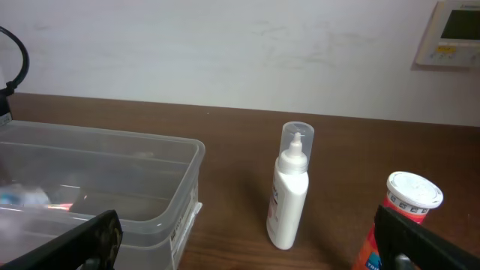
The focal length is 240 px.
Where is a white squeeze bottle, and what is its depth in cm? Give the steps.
Pixel: (289, 187)
Endpoints: (273, 183), (307, 188)
Size in the image = √((307 - 273)² + (188 - 183)²) = 34 px
Actual size ≈ 3.4 cm
Distance from the camera = focal length × actual size / size in the image = 240 × 3.4 / 34 = 24.0 cm
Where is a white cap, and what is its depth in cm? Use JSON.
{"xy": [415, 189], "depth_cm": 17.1}
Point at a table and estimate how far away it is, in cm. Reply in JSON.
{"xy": [259, 251], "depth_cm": 27.4}
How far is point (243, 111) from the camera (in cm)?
62.2
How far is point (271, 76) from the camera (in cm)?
58.9
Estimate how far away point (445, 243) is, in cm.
6.5
